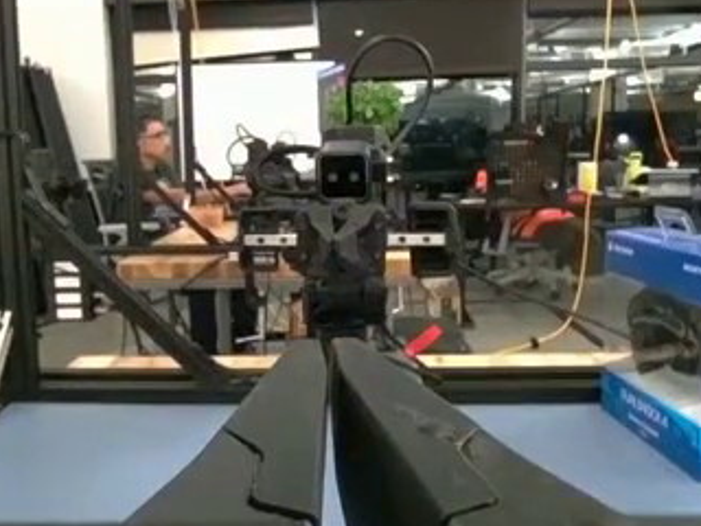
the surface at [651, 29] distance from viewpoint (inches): 179
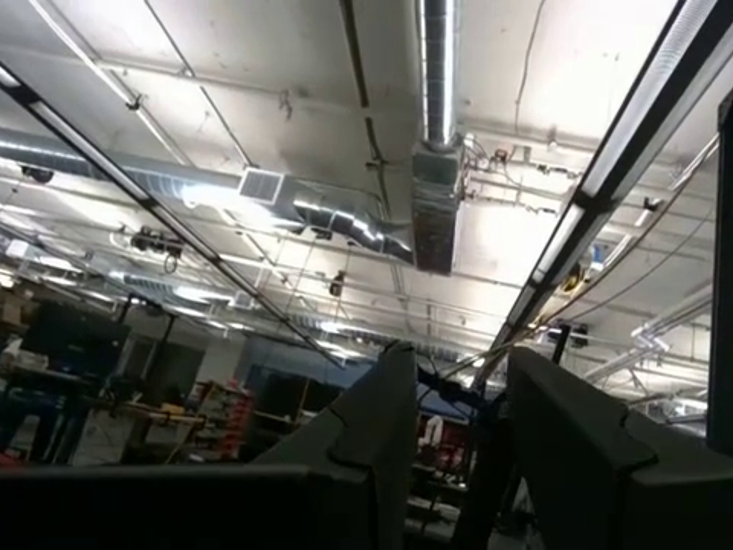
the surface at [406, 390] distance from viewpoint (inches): 3
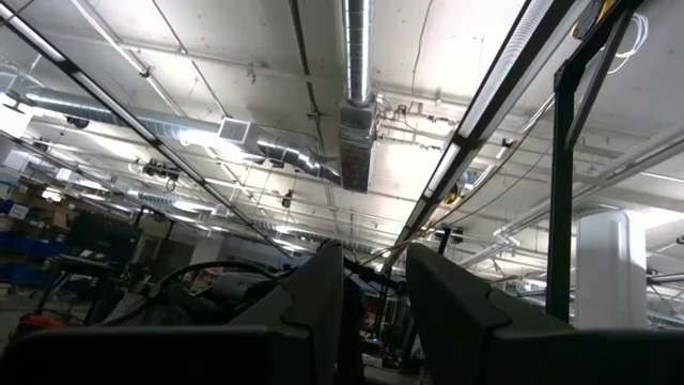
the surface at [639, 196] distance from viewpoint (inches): 129
